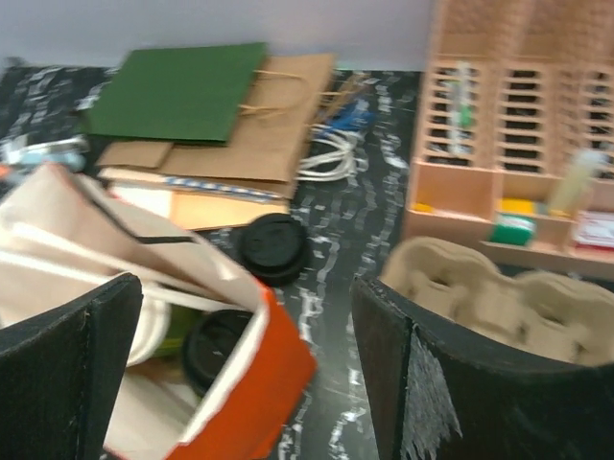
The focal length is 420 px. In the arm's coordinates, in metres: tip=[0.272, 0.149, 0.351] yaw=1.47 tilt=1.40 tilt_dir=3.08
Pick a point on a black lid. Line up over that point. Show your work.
Black lid: pixel (273, 243)
Spot straight below the gripper: (325, 406)
Gap right in the image ≈ -0.043 m
Gap up in the image ≈ 0.178 m
Image right, in the arm's axes = (cos(yaw), sin(yaw)) = (cos(1.47), sin(1.47)) = (0.101, 0.995)
Image up, in the arm's axes = (-sin(yaw), cos(yaw)) = (-0.995, 0.101)
Move = gap right · image right + gap up · image up = -0.043 · (0.101, 0.995) + 0.178 · (-0.995, 0.101) = (-0.181, -0.025) m
Target = tip + move = (0.272, 0.149) + (-0.181, -0.025) = (0.091, 0.124) m
Length of the move = √((-0.181)² + (-0.025)²) = 0.183 m
Already lined up (within 0.02 m)? 0.183 ≥ 0.02, so no
